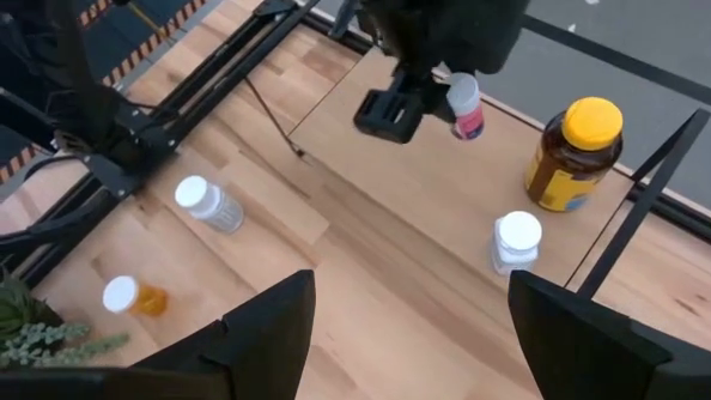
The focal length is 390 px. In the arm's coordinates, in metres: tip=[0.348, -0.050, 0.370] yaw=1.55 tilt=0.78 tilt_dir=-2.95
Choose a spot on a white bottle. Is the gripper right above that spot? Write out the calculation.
White bottle: at (517, 240)
Going straight down, the gripper lands at: (455, 359)
Error right in the image: about 0.068 m
Error up in the image: about 0.098 m
Image right, in the arm's axes = (cos(yaw), sin(yaw)) = (cos(1.55), sin(1.55)) = (0.021, 1.000)
Image up, in the arm's axes = (-sin(yaw), cos(yaw)) = (-1.000, 0.021)
Move = error right * image right + error up * image up = 0.068 * (0.021, 1.000) + 0.098 * (-1.000, 0.021) = (-0.097, 0.070) m
New position = tip + move = (0.348, -0.050) + (-0.097, 0.070) = (0.251, 0.020) m
Distance to move = sqrt((-0.097)^2 + 0.070^2) = 0.120 m
Lined up (within 0.02 m)? 0.120 >= 0.02, so no
